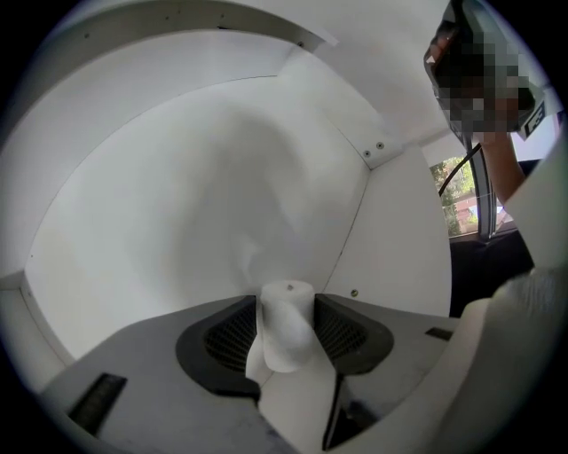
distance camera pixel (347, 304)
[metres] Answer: 0.067
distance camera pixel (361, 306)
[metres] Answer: 0.062
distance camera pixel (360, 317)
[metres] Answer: 0.051
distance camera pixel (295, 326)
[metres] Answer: 0.075
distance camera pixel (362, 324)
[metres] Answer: 0.046
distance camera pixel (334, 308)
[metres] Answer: 0.067
